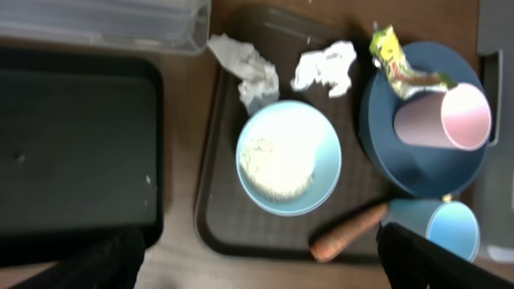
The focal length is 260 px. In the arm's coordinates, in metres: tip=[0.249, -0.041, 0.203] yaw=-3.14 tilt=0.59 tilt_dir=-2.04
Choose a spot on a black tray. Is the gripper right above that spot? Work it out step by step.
Black tray: at (81, 99)
Where the gripper would land: (202, 185)
Error right in the picture ≈ -0.126 m
Error up in the picture ≈ 0.089 m
Picture right, in the arm's axes = (cos(yaw), sin(yaw)) = (cos(-3.14), sin(-3.14)) = (-1.000, -0.002)
Picture up, in the arm's axes = (-sin(yaw), cos(yaw)) = (0.002, -1.000)
Move = error right · picture right + error up · picture up = -0.126 · (-1.000, -0.002) + 0.089 · (0.002, -1.000) = (0.126, -0.089) m
Goal = tip + move = (0.249, -0.041) + (0.126, -0.089) = (0.375, -0.130) m
Distance to move = √(0.126² + (-0.089)²) = 0.154 m
Lined up (within 0.02 m)? 0.154 ≥ 0.02, so no
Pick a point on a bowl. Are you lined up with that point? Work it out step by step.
Bowl: at (287, 121)
Where the gripper would land: (202, 185)
Error right in the picture ≈ 0.090 m
Error up in the picture ≈ 0.074 m
Picture right, in the arm's axes = (cos(yaw), sin(yaw)) = (cos(-3.14), sin(-3.14)) = (-1.000, -0.002)
Picture up, in the arm's axes = (-sin(yaw), cos(yaw)) = (0.002, -1.000)
Move = error right · picture right + error up · picture up = 0.090 · (-1.000, -0.002) + 0.074 · (0.002, -1.000) = (-0.090, -0.074) m
Goal = tip + move = (0.249, -0.041) + (-0.090, -0.074) = (0.159, -0.115) m
Distance to move = √((-0.090)² + (-0.074)²) = 0.117 m
Lined up (within 0.02 m)? 0.117 ≥ 0.02, so no
